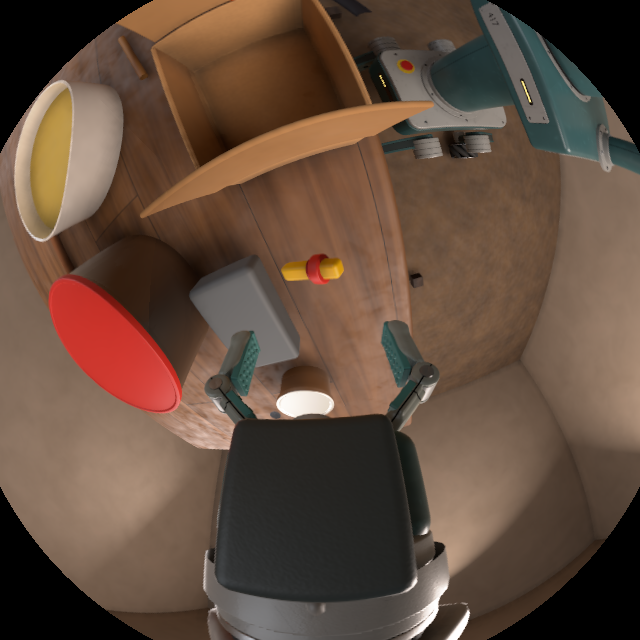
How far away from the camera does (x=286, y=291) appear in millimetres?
295

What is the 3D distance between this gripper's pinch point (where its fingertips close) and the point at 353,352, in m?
0.27

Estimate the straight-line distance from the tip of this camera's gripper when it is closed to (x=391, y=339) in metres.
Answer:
0.04

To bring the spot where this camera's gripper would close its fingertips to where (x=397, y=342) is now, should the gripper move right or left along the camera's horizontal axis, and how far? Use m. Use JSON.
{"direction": "right", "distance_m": 0.038}

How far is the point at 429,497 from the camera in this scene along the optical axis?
121.9cm

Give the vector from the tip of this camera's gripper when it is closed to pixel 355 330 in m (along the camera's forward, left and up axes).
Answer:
(0.223, -0.057, -0.008)

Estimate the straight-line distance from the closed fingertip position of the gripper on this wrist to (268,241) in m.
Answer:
0.18

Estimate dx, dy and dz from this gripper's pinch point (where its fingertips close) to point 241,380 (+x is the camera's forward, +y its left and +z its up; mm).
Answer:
(-27, 36, -19)

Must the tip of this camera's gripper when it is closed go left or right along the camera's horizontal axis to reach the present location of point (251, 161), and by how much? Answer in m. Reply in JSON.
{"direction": "left", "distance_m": 0.033}

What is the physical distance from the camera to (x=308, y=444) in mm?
34

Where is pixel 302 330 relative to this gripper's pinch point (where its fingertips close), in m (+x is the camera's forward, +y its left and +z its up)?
(0.219, 0.027, -0.008)

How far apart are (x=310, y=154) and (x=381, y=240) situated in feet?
0.44

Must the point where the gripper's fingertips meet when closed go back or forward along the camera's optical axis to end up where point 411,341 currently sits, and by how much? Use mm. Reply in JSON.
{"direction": "back", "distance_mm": 20}

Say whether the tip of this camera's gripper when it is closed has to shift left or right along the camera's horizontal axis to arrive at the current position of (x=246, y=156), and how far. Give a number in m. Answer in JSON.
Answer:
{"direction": "left", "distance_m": 0.029}

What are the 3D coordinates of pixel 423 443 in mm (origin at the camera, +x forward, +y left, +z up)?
(1624, -954, -1139)

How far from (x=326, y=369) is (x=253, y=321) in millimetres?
204

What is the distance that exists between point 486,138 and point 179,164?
0.81 m

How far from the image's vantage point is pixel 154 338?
17.4cm

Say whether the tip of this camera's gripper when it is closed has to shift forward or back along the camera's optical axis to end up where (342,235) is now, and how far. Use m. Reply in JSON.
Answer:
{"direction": "forward", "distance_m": 0.129}

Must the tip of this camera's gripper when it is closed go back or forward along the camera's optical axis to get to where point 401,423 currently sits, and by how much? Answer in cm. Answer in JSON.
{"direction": "back", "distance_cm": 4.9}
